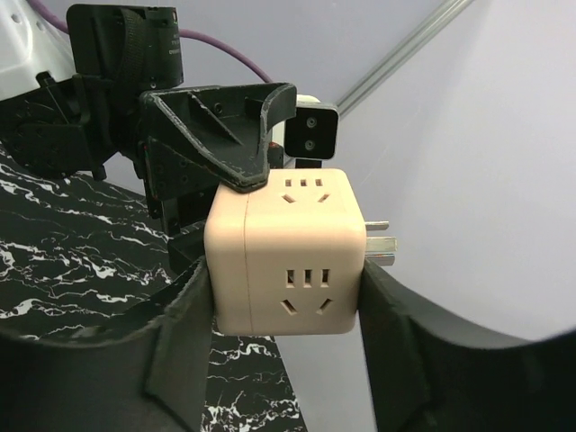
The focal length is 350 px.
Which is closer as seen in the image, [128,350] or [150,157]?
[128,350]

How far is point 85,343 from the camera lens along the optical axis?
6.1cm

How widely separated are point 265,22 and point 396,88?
0.34 meters

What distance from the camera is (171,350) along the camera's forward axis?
8.4 centimetres

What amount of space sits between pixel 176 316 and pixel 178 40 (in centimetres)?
23.1

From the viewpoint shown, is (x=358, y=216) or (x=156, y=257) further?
(x=156, y=257)

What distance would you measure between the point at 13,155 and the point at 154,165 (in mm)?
147

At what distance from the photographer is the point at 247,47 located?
2.325 feet

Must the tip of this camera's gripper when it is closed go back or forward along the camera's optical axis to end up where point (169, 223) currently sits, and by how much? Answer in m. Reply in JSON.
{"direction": "forward", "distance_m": 0.070}

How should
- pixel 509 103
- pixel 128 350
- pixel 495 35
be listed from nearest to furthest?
pixel 128 350, pixel 509 103, pixel 495 35

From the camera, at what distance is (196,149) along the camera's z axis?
150mm

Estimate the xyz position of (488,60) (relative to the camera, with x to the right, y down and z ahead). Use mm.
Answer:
(397, -321, 704)

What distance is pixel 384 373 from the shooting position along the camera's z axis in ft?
0.32

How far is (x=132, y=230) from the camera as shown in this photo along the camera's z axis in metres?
0.72

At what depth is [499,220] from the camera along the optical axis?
0.61m

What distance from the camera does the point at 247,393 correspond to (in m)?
0.68

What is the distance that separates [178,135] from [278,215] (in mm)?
68

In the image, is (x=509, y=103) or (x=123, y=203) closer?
(x=509, y=103)

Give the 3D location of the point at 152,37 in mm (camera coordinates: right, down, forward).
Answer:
(-93, -122, 233)

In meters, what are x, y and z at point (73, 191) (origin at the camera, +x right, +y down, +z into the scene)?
(-0.416, -0.055, 0.666)

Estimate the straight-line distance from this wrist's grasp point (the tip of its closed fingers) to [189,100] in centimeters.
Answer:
10.0

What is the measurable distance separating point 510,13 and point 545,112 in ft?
0.80

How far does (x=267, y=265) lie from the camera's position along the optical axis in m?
0.12

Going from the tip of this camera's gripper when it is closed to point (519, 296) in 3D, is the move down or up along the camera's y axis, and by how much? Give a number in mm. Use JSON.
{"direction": "down", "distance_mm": 106}

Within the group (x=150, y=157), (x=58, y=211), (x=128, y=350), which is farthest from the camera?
(x=58, y=211)

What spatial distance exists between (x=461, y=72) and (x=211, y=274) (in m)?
0.79

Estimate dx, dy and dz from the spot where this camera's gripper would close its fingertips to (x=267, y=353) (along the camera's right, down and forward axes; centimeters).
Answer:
(-5.2, 28.4, 65.1)
